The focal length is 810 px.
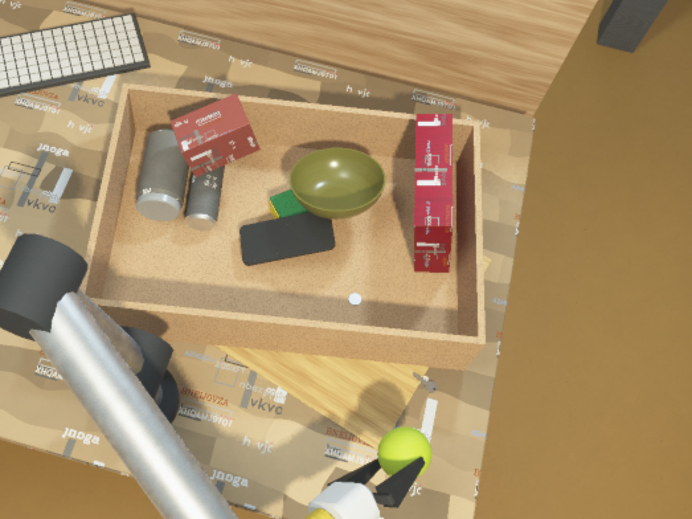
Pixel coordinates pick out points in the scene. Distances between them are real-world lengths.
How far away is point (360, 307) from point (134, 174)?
457mm

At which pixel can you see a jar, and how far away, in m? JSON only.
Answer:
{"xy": [162, 178], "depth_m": 1.297}

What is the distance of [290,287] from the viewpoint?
1.326m

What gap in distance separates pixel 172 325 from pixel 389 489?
423 mm

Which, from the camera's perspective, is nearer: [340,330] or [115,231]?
[340,330]

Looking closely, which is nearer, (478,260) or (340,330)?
(340,330)

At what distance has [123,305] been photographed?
1.151 m

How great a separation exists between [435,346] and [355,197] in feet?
0.948

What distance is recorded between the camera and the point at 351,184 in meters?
1.362

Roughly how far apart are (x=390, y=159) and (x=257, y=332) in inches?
17.39

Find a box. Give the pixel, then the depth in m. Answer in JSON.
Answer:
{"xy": [433, 192], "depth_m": 1.248}

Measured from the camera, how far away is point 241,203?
1385 mm

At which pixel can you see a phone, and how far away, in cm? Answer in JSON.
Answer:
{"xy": [286, 238], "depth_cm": 131.4}

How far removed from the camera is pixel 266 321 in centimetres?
116.9

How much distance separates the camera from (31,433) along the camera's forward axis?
46.05 inches

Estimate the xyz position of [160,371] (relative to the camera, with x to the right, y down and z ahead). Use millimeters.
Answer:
(-249, 151, 1071)

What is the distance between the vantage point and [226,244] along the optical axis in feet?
4.417

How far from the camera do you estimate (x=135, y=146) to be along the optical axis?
1.409 m

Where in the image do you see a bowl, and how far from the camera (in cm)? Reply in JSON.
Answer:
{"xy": [338, 183], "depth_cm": 136.5}

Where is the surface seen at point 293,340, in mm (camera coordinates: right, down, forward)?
(-81, 124, 1230)
